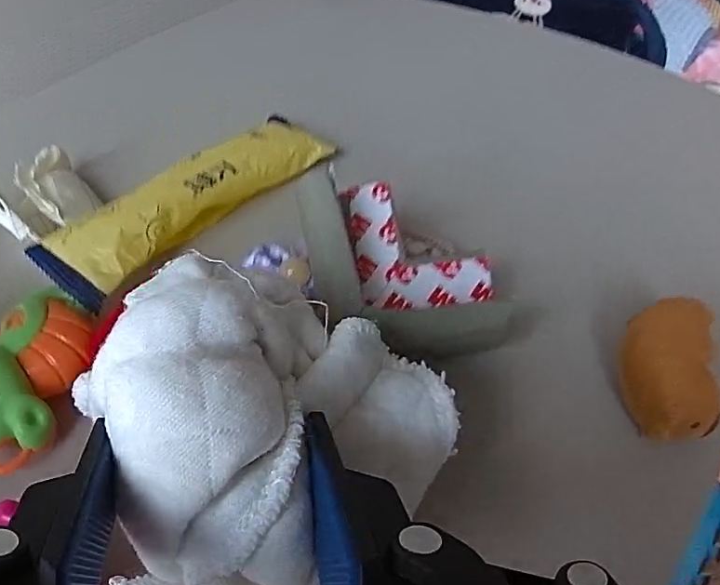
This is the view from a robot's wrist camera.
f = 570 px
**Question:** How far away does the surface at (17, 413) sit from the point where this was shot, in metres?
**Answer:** 0.155

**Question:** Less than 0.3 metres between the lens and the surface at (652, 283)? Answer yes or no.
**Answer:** Yes.

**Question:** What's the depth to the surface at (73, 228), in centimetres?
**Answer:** 21.5

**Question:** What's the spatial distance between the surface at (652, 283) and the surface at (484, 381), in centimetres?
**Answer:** 9.4

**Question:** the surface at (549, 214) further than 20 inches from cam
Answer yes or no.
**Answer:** No.

